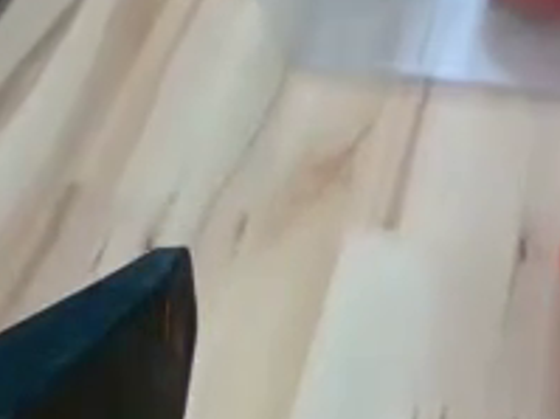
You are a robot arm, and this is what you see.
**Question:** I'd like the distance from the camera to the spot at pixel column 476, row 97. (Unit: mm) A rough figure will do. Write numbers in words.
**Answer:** four hundred ten millimetres

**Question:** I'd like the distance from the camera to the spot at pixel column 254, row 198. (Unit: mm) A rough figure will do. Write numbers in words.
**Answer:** four hundred millimetres

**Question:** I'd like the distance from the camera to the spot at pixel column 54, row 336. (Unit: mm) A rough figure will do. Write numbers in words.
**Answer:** eighty-four millimetres

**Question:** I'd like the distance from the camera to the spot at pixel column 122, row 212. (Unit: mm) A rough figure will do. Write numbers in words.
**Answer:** four hundred nine millimetres

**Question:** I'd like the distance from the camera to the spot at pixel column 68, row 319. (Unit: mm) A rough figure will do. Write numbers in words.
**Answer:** eighty-nine millimetres

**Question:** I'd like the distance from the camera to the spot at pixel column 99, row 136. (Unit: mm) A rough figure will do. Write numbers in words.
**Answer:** four hundred thirty-seven millimetres

